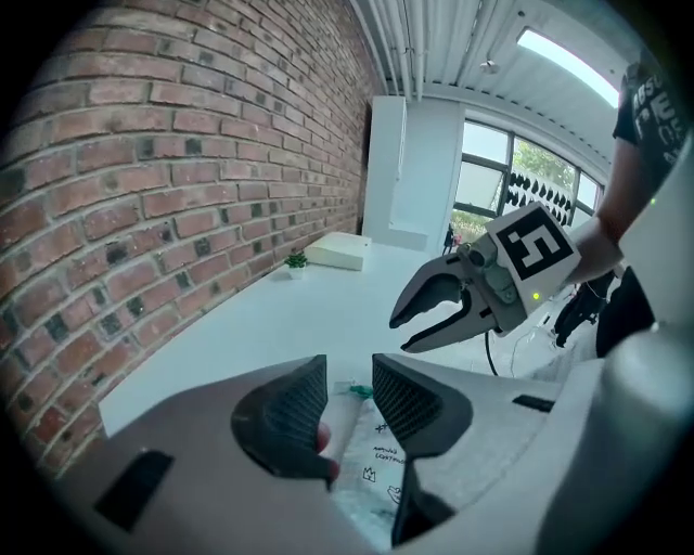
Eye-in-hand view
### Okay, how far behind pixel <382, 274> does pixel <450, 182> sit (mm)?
1407 mm

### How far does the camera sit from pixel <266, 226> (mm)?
514 mm

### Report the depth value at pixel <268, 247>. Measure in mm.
549 mm

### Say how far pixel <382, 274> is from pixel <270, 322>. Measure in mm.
421 mm

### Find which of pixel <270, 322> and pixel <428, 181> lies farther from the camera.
pixel <428, 181>

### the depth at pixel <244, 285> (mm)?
478 mm

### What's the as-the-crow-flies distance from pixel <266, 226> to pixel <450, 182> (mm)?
2671 mm

